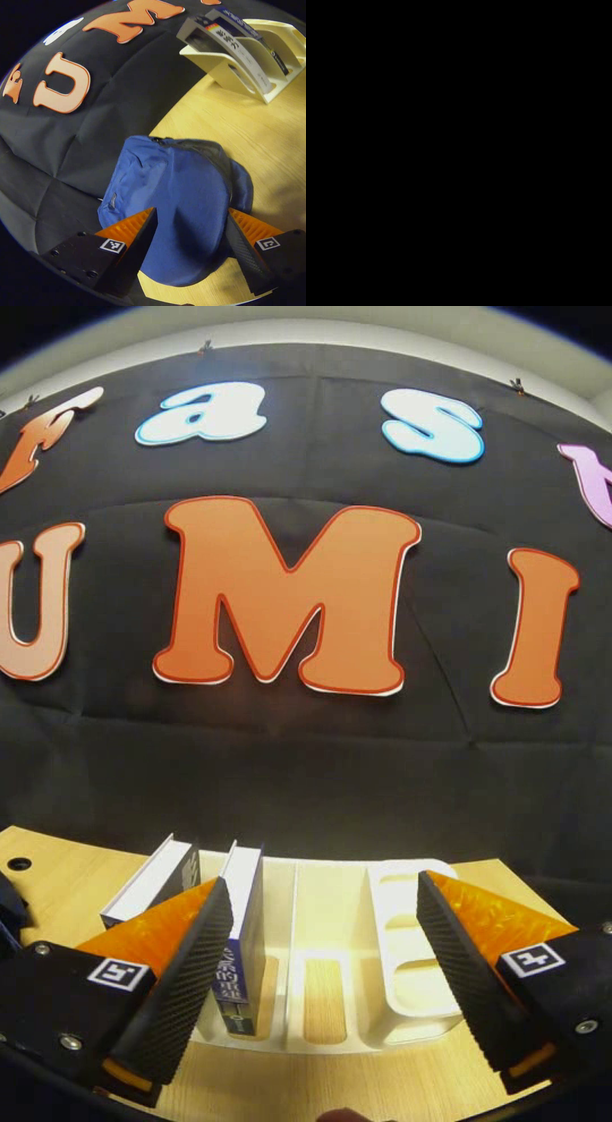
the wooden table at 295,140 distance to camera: 11.6 centimeters
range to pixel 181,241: 12.0 centimeters
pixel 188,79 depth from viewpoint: 49.9 centimeters
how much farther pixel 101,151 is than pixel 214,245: 60.8 centimeters
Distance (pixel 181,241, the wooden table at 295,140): 22.7 centimeters
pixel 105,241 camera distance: 6.9 centimeters
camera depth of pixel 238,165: 16.4 centimeters
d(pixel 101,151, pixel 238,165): 66.9 centimeters
